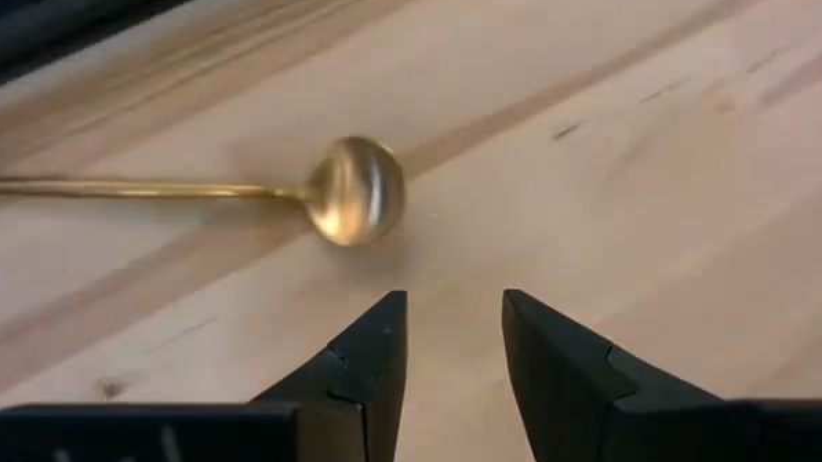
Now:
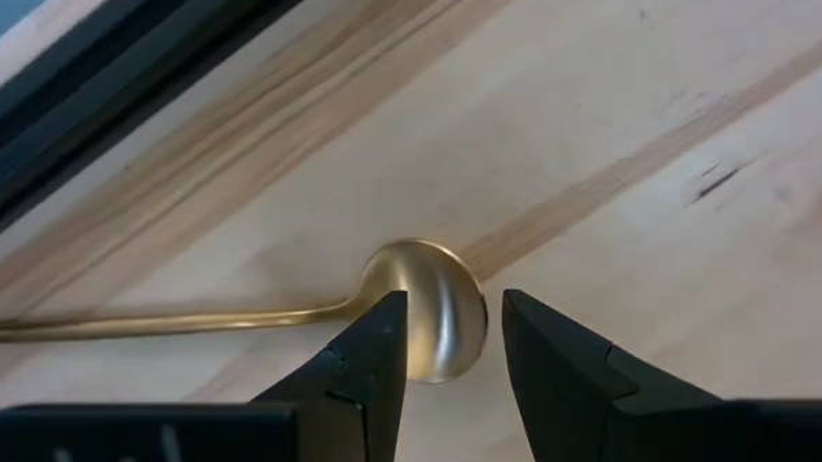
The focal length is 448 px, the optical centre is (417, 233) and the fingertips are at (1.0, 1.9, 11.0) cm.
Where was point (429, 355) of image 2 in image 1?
[361, 222]
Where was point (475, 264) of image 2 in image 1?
[404, 165]
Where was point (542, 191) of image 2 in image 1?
[456, 119]
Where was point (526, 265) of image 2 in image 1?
[442, 171]
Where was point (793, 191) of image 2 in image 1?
[614, 142]
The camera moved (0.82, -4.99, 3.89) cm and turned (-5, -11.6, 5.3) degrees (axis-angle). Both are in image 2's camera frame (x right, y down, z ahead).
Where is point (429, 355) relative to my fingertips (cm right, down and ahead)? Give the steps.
Same point in image 1: (361, 222)
Lens distortion: small
Corrected for the turn = (361, 222) rotated by (5, 11.6, -5.3) degrees = (449, 184)
Shift in y = 184 - 355 = -171 px
Pixels from centre = 184 - 233 = -49 px
Depth = (focal length · move down - pixels from centre · move ahead) / shift = (448 · (-4.99) - (-49) · 3.89) / (-171) = (-2235.52 - (-190.61)) / (-171) = -2044.91 / (-171) = 12.0 cm
Right of the camera = (x - centre x) · depth / focal length = (429 - 417) · 12.0 / 448 = 0.3 cm
Down from the camera = (y - centre y) · depth / focal length = (355 - 233) · 12.0 / 448 = 3.3 cm
From the fingertips = (right, down, depth) - fingertips = (0.3, 3.3, 12.0) - (1.0, 1.9, 11.0) = (-0.7, 1.4, 1.0) cm
Is that point where the fingertips would close? maybe
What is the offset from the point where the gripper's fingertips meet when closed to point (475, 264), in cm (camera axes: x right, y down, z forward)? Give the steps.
Same point in image 1: (404, 165)
Lens distortion: small
Corrected for the turn = (404, 165) rotated by (5, 11.6, -5.3) degrees = (488, 120)
Shift in y = 120 - 264 = -144 px
Pixels from centre = 120 - 233 = -113 px
Depth = (focal length · move down - pixels from centre · move ahead) / shift = (448 · (-4.99) - (-113) · 3.89) / (-144) = (-2235.52 - (-439.57)) / (-144) = -1795.95 / (-144) = 12.5 cm
Right of the camera = (x - centre x) · depth / focal length = (475 - 417) · 12.5 / 448 = 1.6 cm
Down from the camera = (y - centre y) · depth / focal length = (264 - 233) · 12.5 / 448 = 0.9 cm
From the fingertips = (right, down, depth) - fingertips = (1.6, 0.9, 12.5) - (1.0, 1.9, 11.0) = (0.6, -1.0, 1.5) cm
Is that point where the fingertips would close? no
